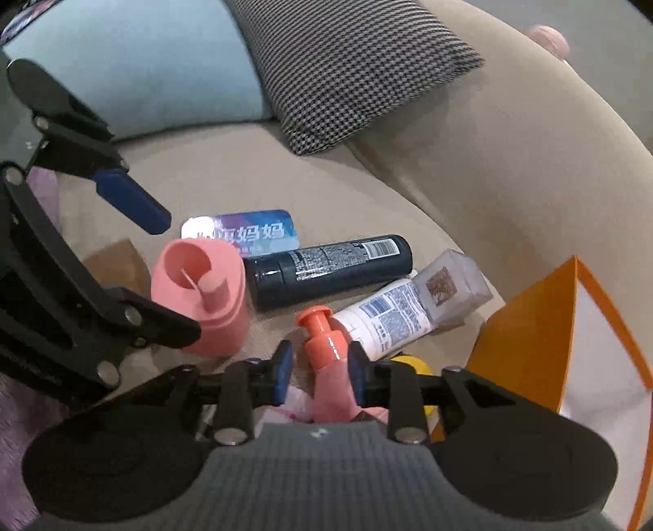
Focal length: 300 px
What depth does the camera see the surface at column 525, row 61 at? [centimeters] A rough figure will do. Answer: around 25 centimeters
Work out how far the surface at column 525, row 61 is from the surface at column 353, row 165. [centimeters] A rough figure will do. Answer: around 28 centimeters
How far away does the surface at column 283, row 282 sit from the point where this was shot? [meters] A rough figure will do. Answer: around 0.22 meters
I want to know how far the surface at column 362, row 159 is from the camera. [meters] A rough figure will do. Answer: around 0.42 meters
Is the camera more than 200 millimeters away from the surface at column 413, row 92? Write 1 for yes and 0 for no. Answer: 1
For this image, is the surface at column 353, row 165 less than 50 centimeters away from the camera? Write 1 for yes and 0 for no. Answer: 1
